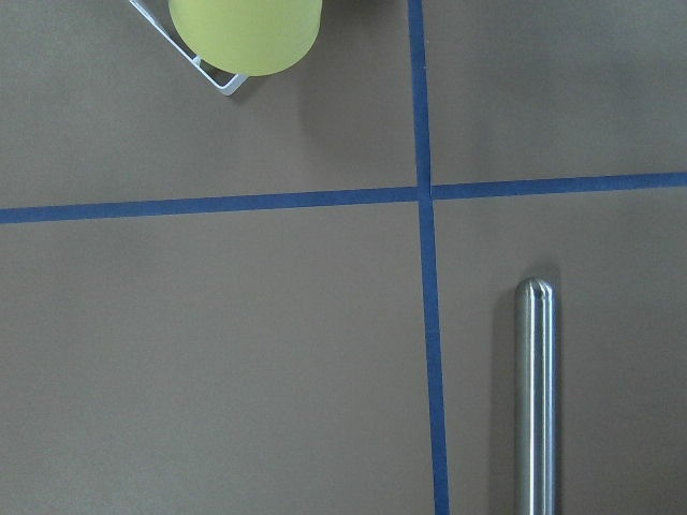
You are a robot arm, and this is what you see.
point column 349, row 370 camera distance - 336 mm
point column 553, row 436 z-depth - 327 mm
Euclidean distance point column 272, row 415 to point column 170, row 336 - 87 mm
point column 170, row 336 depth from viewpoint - 335 mm
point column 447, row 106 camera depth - 333 mm
